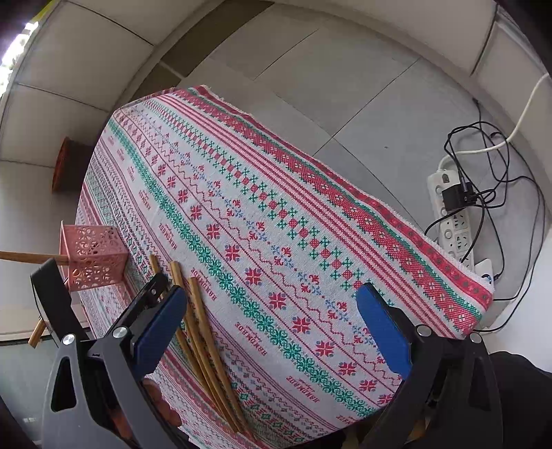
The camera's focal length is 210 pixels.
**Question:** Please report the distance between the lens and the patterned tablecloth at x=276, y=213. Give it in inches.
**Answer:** approximately 6.7 in

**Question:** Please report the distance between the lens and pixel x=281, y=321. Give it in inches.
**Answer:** approximately 6.6 in

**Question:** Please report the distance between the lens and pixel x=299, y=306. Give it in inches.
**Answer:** approximately 6.4 in

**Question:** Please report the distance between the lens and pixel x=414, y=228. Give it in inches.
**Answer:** approximately 6.1 in

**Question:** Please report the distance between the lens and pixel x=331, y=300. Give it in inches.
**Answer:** approximately 5.9 in

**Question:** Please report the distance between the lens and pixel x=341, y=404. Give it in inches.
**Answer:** approximately 5.5 in

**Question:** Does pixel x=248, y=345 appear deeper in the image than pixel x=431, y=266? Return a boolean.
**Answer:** true

